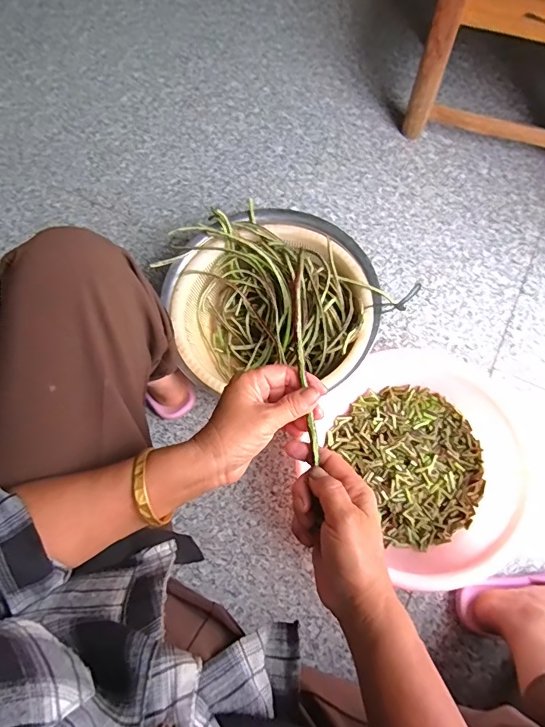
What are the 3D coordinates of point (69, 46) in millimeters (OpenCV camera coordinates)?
(-505, -791, 1069)

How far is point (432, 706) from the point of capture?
0.847 feet

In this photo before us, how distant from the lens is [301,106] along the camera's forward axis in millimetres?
966

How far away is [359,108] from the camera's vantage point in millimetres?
949

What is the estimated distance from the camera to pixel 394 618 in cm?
28.6

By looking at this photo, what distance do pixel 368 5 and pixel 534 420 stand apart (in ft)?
3.472

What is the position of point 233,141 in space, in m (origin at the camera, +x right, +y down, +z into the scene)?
(-0.085, -0.484, 0.938)

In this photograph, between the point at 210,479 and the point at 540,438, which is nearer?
the point at 210,479

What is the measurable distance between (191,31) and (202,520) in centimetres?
113.5

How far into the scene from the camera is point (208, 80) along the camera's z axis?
99.9cm

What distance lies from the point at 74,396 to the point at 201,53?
103.9cm

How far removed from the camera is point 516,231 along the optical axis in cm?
82.8

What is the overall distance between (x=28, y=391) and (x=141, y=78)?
995 millimetres

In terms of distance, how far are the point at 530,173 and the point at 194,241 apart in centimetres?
69.5

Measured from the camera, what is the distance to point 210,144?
3.081 feet

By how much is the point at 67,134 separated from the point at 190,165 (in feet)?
0.996

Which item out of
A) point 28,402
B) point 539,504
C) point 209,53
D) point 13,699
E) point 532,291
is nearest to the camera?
point 13,699

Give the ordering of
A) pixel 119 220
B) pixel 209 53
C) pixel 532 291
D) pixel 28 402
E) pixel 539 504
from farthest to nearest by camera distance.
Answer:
1. pixel 209 53
2. pixel 119 220
3. pixel 532 291
4. pixel 539 504
5. pixel 28 402

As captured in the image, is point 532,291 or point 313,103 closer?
point 532,291

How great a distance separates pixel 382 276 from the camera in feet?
2.695

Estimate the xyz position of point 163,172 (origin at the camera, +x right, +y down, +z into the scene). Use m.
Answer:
(-0.233, -0.411, 0.921)

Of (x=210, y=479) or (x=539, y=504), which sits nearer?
(x=210, y=479)

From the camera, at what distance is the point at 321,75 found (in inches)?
39.01
